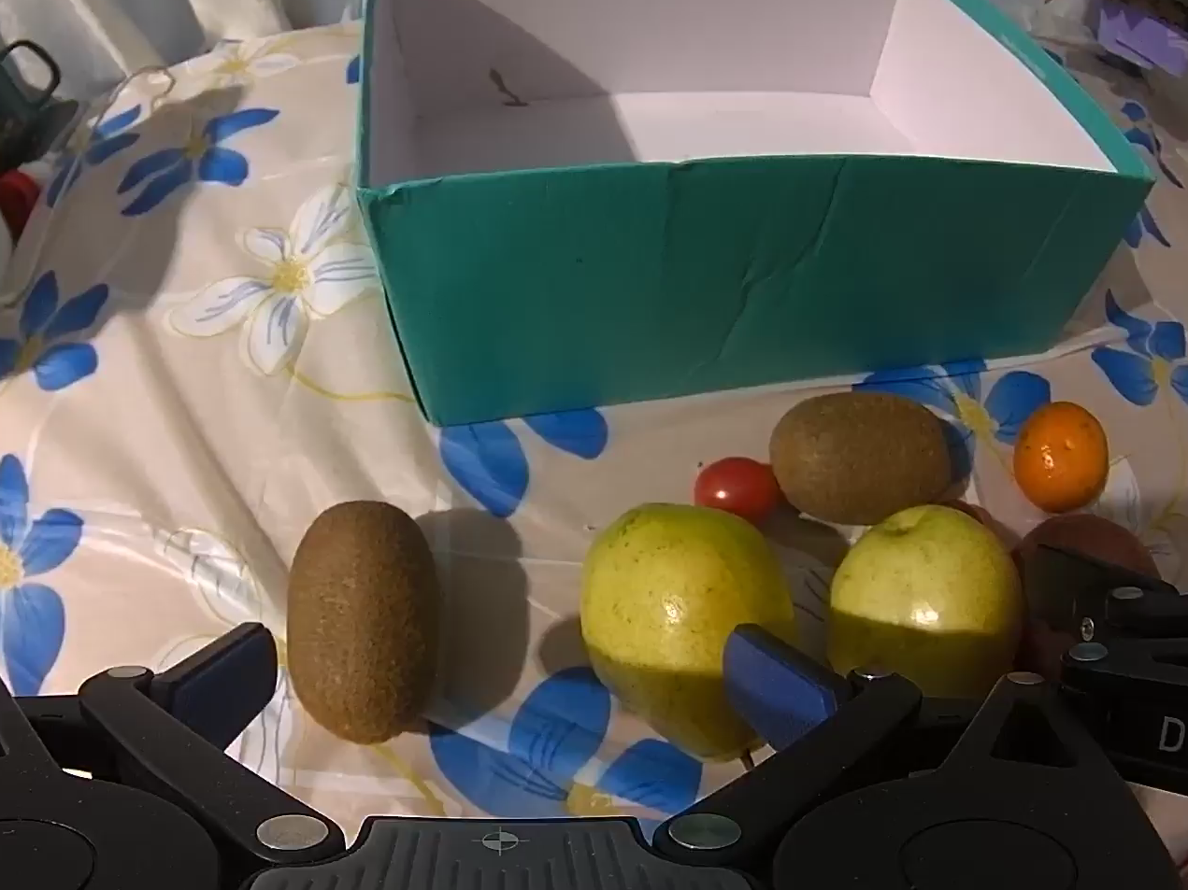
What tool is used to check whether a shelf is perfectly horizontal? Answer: A spirit level
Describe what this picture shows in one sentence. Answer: Several fruits, including two brown kiwis and a yellow-green pear, lie on a flowered cloth in front of an open teal box, with black gripper parts along the bottom edge.
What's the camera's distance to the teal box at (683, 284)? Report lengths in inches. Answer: 7.7 inches.
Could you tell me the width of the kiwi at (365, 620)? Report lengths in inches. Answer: 1.7 inches.
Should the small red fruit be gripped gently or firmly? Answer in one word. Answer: Gently
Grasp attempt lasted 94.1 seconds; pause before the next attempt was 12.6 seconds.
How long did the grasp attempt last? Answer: The grasp attempt lasted 94.1 seconds.
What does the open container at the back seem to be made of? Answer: It seems to be made of cardboard.
